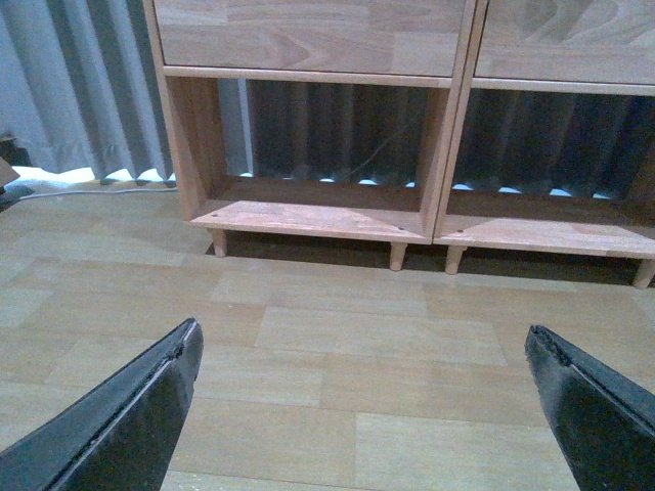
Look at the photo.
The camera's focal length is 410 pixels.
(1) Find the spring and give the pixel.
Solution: Not in frame
